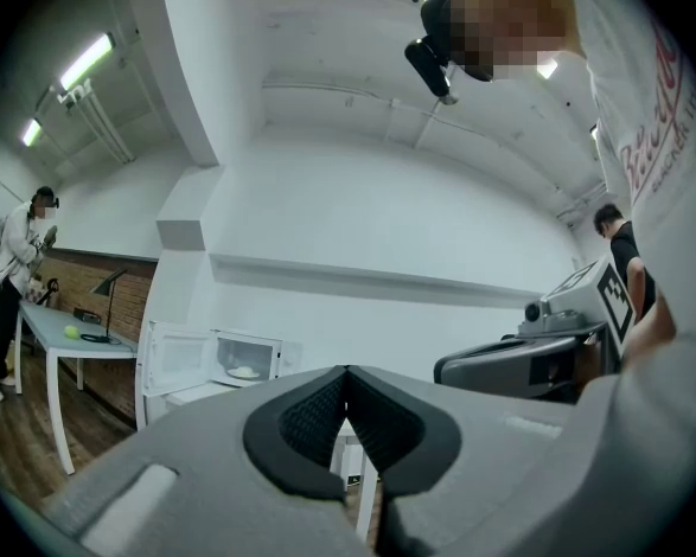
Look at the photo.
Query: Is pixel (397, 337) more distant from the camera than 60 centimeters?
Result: Yes
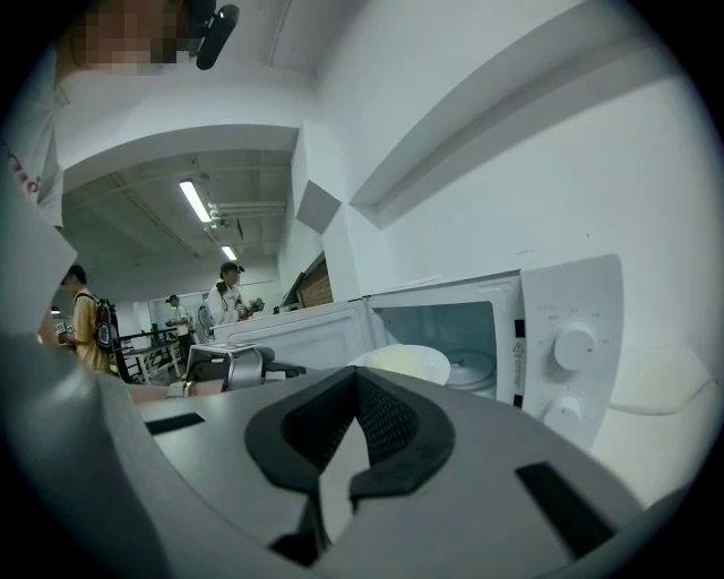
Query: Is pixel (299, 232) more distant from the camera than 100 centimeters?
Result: Yes
